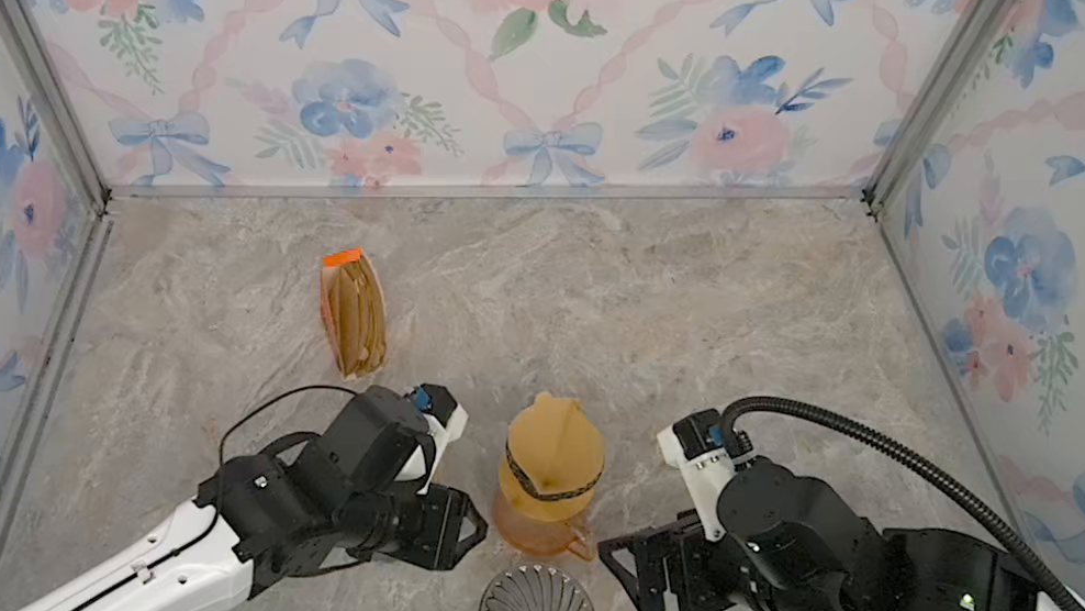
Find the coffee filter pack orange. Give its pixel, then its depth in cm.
(350, 296), 101.6 cm
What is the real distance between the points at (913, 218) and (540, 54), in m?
0.612
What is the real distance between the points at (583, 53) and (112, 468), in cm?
79.6
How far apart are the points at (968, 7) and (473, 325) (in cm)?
74.9
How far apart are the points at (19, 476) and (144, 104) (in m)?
0.525
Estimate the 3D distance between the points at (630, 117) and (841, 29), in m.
0.290
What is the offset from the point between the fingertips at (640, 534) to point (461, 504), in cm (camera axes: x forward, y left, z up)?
-2.2, 15.6, 3.2
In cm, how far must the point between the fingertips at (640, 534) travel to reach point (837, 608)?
22.7
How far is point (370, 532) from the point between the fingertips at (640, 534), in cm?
24.3
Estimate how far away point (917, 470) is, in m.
0.472
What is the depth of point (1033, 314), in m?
0.965
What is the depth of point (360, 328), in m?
1.013
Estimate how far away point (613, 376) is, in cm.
104.9
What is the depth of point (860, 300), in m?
1.128
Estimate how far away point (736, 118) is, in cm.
118.8
